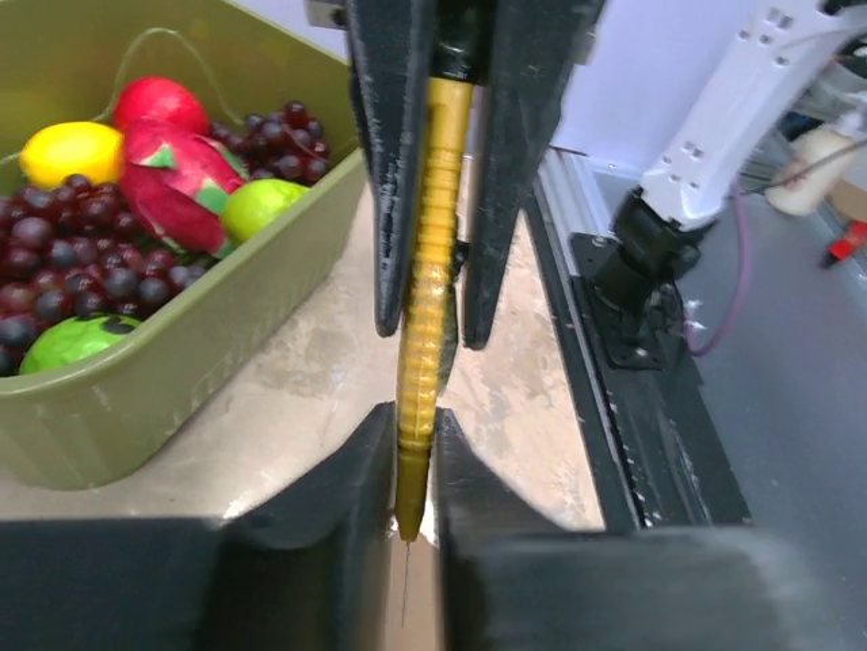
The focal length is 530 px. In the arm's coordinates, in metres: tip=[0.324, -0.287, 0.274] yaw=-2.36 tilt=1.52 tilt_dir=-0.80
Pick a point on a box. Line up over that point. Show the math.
Box: at (83, 423)
Going straight down, the gripper lands at: (413, 417)
Offset right in the picture ≈ -0.141 m
Offset up in the picture ≈ 0.055 m
Picture right, in the arm's axes = (cos(yaw), sin(yaw)) = (cos(-2.36), sin(-2.36)) = (-0.710, -0.704)
Picture up, in the arm's axes = (-sin(yaw), cos(yaw)) = (0.704, -0.710)
Move = offset right × picture right + offset up × picture up = -0.141 × (-0.710, -0.704) + 0.055 × (0.704, -0.710) = (0.139, 0.060) m
New position = tip + move = (0.324, -0.287) + (0.139, 0.060) = (0.463, -0.227) m
Length of the move = √(0.139² + 0.060²) = 0.151 m
Lined up already (within 0.02 m)? 0.151 ≥ 0.02, so no
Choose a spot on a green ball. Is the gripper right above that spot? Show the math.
Green ball: at (73, 339)
Going straight down, the gripper lands at: (413, 417)
Offset right in the picture ≈ -0.169 m
Offset up in the picture ≈ 0.110 m
Picture right, in the arm's axes = (cos(yaw), sin(yaw)) = (cos(-2.36), sin(-2.36)) = (-0.710, -0.704)
Picture up, in the arm's axes = (-sin(yaw), cos(yaw)) = (0.704, -0.710)
Move = offset right × picture right + offset up × picture up = -0.169 × (-0.710, -0.704) + 0.110 × (0.704, -0.710) = (0.197, 0.041) m
New position = tip + move = (0.324, -0.287) + (0.197, 0.041) = (0.521, -0.246) m
Length of the move = √(0.197² + 0.041²) = 0.201 m
Lined up (within 0.02 m)? 0.201 ≥ 0.02, so no
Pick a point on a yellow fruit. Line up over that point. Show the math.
Yellow fruit: at (68, 148)
Going straight down, the gripper lands at: (413, 417)
Offset right in the picture ≈ -0.251 m
Offset up in the picture ≈ 0.297 m
Picture right, in the arm's axes = (cos(yaw), sin(yaw)) = (cos(-2.36), sin(-2.36)) = (-0.710, -0.704)
Picture up, in the arm's axes = (-sin(yaw), cos(yaw)) = (0.704, -0.710)
Move = offset right × picture right + offset up × picture up = -0.251 × (-0.710, -0.704) + 0.297 × (0.704, -0.710) = (0.387, -0.034) m
New position = tip + move = (0.324, -0.287) + (0.387, -0.034) = (0.711, -0.321) m
Length of the move = √(0.387² + (-0.034)²) = 0.388 m
Lined up already (within 0.02 m)? 0.388 ≥ 0.02, so no
